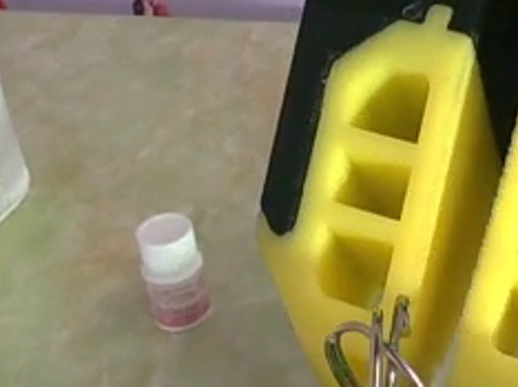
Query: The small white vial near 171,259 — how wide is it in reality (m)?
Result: 0.027 m
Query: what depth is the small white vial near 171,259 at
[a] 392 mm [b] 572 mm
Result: a
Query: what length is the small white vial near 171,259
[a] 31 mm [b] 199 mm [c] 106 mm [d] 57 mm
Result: d
